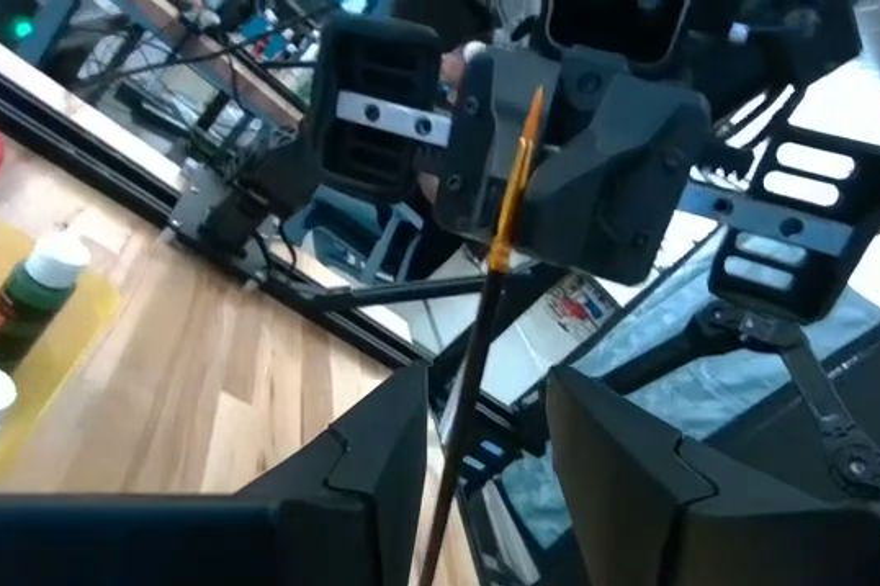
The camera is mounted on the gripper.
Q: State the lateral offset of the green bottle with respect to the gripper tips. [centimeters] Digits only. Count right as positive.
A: -25.4
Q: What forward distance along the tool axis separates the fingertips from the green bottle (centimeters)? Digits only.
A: 19.9
